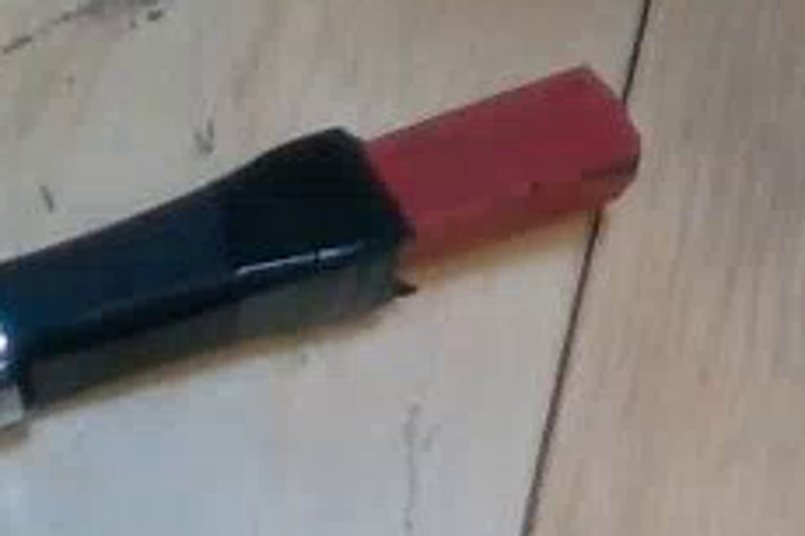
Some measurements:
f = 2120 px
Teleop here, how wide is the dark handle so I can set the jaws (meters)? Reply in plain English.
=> Something like 0.025 m.
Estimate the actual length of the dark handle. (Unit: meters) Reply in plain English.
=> About 0.070 m.
